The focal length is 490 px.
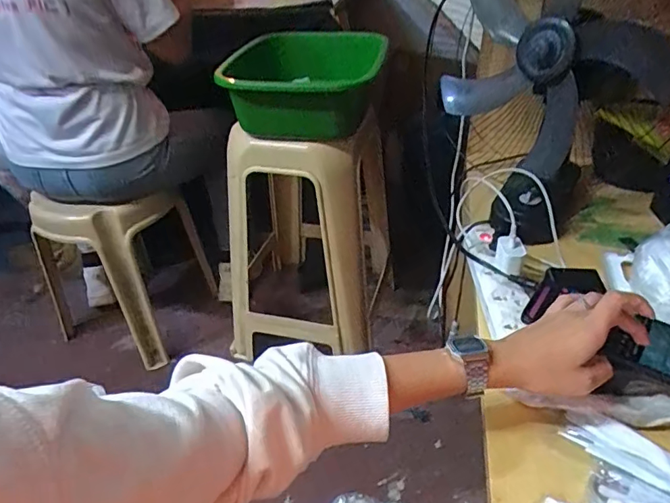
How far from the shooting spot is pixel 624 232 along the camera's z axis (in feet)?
2.384

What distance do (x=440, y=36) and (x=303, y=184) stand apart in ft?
1.689

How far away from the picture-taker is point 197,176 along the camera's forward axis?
1100 mm

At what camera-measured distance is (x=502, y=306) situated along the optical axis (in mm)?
571

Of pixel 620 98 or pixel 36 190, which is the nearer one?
pixel 620 98

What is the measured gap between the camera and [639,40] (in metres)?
0.642

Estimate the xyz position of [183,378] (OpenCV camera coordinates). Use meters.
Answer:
(-0.112, 0.094, 0.362)

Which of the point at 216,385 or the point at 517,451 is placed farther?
the point at 517,451

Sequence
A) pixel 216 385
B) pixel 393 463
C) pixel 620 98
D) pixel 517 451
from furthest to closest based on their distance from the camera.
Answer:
pixel 393 463 → pixel 620 98 → pixel 517 451 → pixel 216 385

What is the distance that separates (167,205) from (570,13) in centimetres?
87.3

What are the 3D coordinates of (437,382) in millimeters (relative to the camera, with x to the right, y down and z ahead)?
(84, 108, 401)

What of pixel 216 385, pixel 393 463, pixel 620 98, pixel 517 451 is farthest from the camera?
pixel 393 463

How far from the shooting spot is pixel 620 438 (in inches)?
17.28

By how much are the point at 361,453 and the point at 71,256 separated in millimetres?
1112

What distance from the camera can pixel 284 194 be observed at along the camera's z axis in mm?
1203

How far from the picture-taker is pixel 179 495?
26.9 centimetres

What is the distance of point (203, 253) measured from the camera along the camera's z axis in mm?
1310

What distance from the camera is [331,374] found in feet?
1.273

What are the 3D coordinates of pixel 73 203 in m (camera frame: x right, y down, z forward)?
(-0.587, -0.107, 1.095)

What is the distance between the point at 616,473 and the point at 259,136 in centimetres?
77.6

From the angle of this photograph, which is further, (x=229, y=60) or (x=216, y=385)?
(x=229, y=60)

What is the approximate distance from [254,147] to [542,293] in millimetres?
608

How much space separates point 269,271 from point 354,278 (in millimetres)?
524
